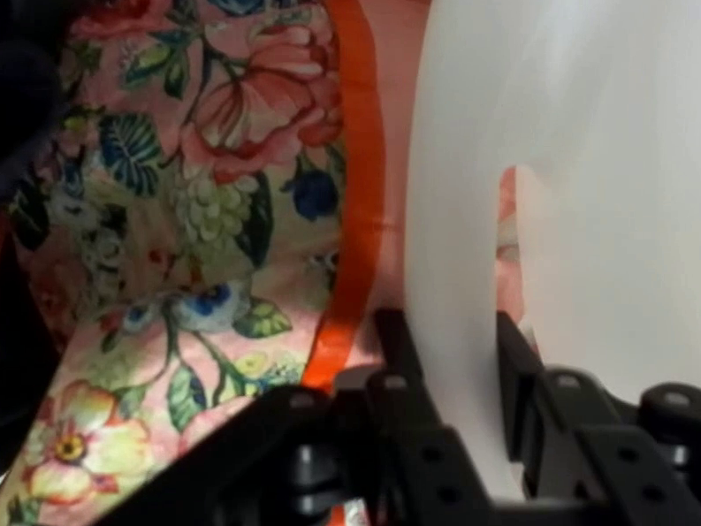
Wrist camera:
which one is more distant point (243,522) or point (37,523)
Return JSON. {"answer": "point (37,523)"}
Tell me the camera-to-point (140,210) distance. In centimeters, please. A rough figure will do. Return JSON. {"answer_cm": 22}
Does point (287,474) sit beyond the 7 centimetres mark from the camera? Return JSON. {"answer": true}
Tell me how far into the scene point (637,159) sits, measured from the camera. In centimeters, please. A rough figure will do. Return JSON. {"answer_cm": 19}
